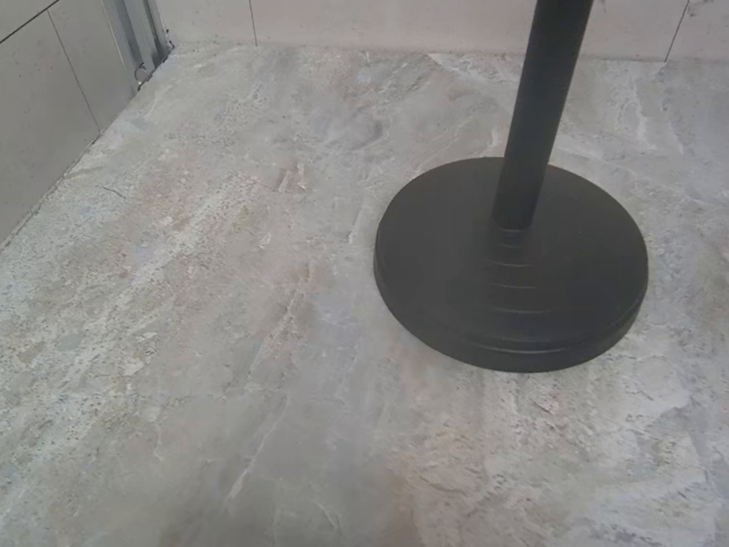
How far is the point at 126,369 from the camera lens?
8.04 inches

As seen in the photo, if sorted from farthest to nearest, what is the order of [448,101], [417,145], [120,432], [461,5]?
[461,5] > [448,101] > [417,145] > [120,432]

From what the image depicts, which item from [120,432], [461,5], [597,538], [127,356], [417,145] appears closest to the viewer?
[597,538]

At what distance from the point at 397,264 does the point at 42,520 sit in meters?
0.162

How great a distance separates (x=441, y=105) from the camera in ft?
1.065

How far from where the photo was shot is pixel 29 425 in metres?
0.188

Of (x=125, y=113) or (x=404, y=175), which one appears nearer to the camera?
(x=404, y=175)

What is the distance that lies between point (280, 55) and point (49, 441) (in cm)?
28.7

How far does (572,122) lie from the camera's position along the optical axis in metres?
0.304

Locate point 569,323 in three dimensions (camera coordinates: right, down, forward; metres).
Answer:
(0.076, 0.019, 0.199)

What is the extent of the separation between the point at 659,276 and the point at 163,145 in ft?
0.896

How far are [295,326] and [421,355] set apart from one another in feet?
0.178

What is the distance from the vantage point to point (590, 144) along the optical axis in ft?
0.955

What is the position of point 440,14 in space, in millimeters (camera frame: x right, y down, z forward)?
(52, -170, 389)

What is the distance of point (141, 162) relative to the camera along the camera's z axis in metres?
0.304

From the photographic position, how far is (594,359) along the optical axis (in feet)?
0.664

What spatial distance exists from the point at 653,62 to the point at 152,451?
13.91 inches

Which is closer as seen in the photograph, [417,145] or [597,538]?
[597,538]

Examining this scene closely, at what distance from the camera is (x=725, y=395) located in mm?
191

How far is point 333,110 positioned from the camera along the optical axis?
329 mm

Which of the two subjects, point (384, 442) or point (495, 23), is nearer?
point (384, 442)

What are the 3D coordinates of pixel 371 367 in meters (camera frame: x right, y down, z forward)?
(0.002, 0.036, 0.202)

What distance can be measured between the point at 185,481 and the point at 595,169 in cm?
23.9
